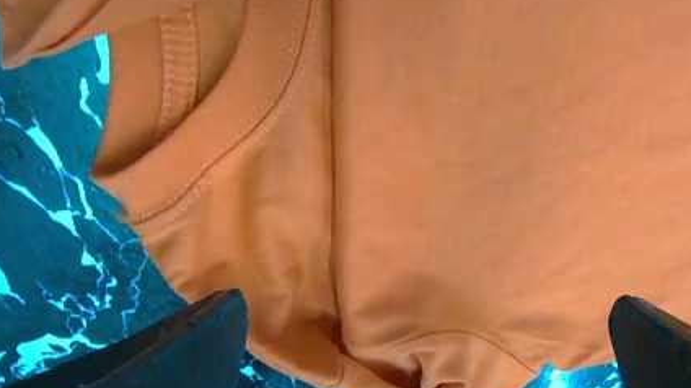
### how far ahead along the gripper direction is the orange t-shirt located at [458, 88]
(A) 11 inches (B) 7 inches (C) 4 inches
C

